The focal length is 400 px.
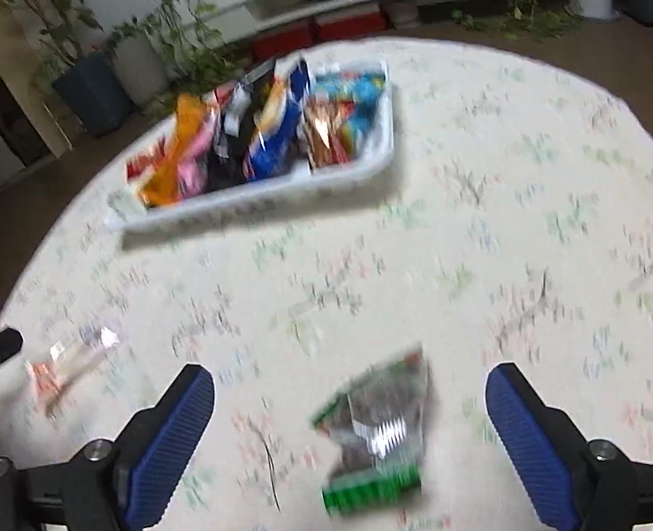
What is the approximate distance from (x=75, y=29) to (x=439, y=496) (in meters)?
2.825

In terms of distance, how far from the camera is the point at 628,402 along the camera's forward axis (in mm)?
136

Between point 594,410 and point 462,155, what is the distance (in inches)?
7.97

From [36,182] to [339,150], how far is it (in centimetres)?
307.2

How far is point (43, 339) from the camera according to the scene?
0.315m

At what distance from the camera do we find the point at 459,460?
0.502 feet

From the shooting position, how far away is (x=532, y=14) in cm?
133.3

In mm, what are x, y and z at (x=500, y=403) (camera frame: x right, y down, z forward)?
(48, 38, 98)

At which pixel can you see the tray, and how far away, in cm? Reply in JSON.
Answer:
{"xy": [250, 200], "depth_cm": 30.1}

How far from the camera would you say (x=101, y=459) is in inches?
2.62

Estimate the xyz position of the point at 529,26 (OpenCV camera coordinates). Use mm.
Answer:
(862, -1035, 1337)

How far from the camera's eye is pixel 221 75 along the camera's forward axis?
6.175ft

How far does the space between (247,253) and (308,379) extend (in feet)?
0.381

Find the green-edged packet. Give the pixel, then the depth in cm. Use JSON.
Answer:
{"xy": [380, 435], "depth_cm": 14.6}

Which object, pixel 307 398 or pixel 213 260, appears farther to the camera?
pixel 213 260

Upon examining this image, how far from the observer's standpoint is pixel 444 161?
0.281m

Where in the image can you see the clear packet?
(71,363)

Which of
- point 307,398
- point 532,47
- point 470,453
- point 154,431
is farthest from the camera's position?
point 532,47

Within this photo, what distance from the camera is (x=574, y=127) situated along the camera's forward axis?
0.258 meters

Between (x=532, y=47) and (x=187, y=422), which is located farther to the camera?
(x=532, y=47)
